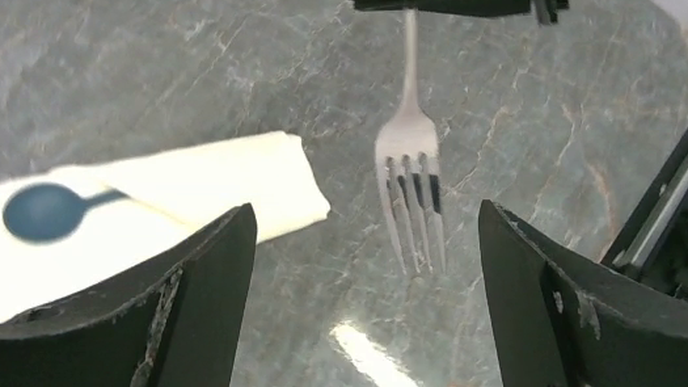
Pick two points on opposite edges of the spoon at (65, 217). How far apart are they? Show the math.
Physical size ≈ 3.4 cm
Opposite edges: (65, 186), (65, 236)
Apparent size = 236 - 186 = 50 px
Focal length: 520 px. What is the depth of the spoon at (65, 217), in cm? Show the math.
Distance = focal length × physical size / apparent size = 520 × 3.4 / 50 = 35.4 cm
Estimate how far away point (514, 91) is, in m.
0.519
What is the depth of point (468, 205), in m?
0.449
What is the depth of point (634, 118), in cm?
54.4
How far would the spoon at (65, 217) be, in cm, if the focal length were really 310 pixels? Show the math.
Distance = focal length × physical size / apparent size = 310 × 3.4 / 50 = 21.1 cm
